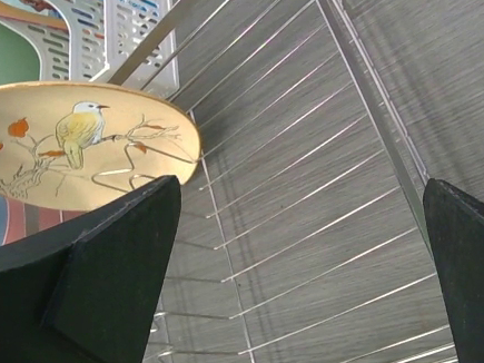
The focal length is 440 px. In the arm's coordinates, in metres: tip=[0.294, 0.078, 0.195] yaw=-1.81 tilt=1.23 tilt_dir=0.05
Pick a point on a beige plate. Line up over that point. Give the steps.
Beige plate: pixel (55, 145)
Where the gripper would land: (477, 217)
Gap right in the image ≈ -0.314 m
Gap up in the image ≈ 0.068 m
Image right, in the arm's axes = (cos(yaw), sin(yaw)) = (cos(-1.81), sin(-1.81)) = (-0.237, -0.972)
Image up, in the arm's axes = (-sin(yaw), cos(yaw)) = (0.972, -0.237)
Move = gap right × image right + gap up × image up = -0.314 × (-0.237, -0.972) + 0.068 × (0.972, -0.237) = (0.141, 0.289) m
Goal = tip + move = (0.294, 0.078) + (0.141, 0.289) = (0.435, 0.367) m
Length of the move = √(0.141² + 0.289²) = 0.322 m
Lined up to begin with (within 0.02 m)? 0.322 ≥ 0.02, so no
